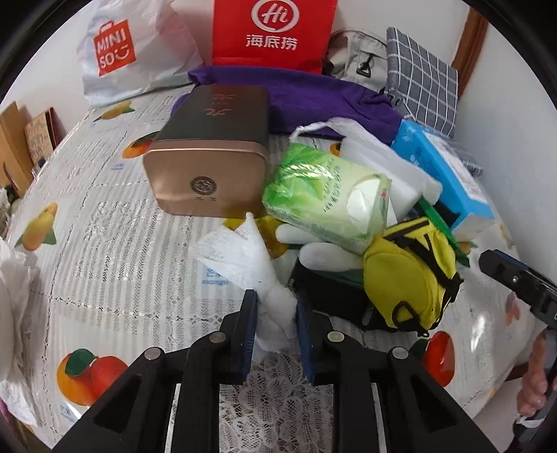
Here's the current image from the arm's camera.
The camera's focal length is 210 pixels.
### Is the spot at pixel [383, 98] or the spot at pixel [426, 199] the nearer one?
spot at pixel [426, 199]

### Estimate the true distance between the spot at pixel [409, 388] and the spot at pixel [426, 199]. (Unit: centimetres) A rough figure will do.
15

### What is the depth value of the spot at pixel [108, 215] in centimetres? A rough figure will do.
15

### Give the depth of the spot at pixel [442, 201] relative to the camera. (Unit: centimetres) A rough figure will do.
17

